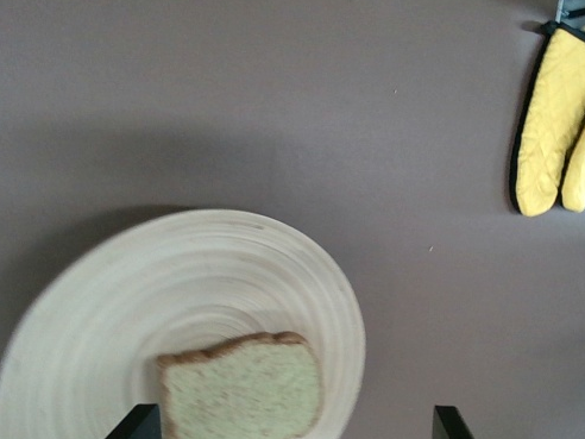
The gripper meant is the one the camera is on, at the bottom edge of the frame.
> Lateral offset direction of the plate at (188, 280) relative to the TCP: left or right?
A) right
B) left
B
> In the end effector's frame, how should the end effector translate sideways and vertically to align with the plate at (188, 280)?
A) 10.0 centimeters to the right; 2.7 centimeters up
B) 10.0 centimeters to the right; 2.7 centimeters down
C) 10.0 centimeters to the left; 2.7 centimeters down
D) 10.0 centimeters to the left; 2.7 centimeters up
D
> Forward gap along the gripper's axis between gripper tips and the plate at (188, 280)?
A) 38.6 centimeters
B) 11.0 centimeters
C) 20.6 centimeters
C
